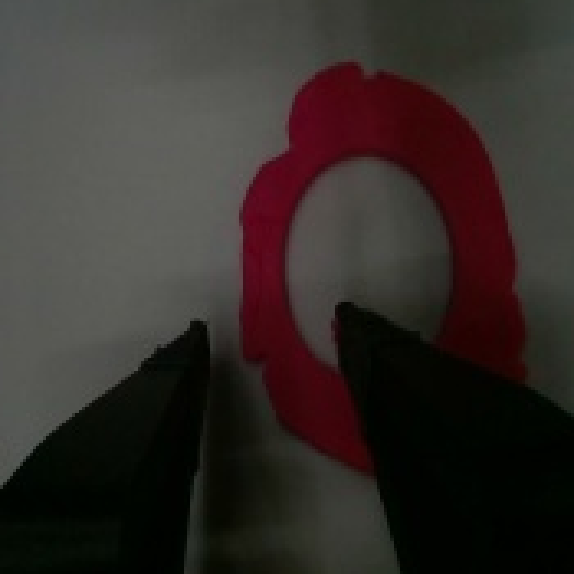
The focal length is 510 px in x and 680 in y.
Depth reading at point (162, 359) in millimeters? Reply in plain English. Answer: From the lens, point (162, 359) is about 116 mm away.
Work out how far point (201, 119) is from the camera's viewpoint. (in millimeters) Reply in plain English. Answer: Point (201, 119) is at a depth of 168 mm.
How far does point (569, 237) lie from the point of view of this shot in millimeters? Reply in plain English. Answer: The camera is separated from point (569, 237) by 158 mm.
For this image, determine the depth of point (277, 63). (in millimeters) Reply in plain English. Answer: Point (277, 63) has a depth from the camera of 171 mm.
